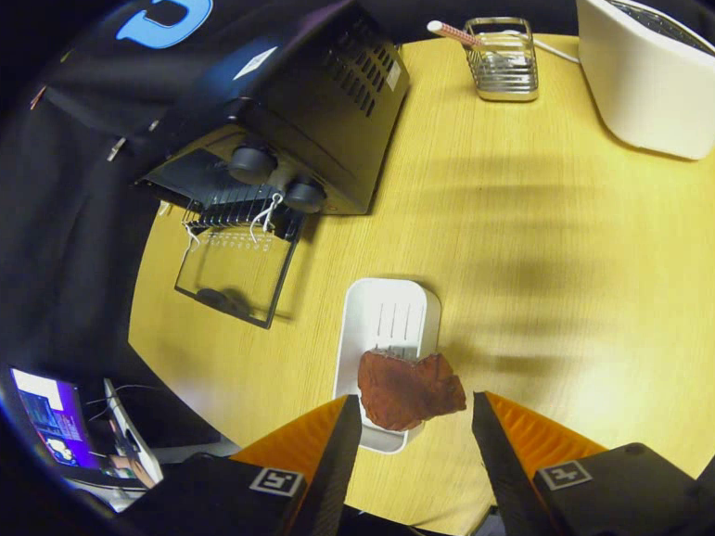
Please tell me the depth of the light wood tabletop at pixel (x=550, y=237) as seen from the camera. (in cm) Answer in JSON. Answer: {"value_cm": 21.8}
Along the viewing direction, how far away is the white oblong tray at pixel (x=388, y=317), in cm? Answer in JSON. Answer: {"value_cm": 26.0}
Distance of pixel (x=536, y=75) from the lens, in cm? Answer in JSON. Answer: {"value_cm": 23.3}
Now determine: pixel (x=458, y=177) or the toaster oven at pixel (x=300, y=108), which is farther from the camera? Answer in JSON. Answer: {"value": "pixel (x=458, y=177)"}
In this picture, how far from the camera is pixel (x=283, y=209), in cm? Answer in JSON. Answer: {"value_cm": 32.4}
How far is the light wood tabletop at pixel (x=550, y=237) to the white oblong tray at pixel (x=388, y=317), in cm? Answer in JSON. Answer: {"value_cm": 16.3}
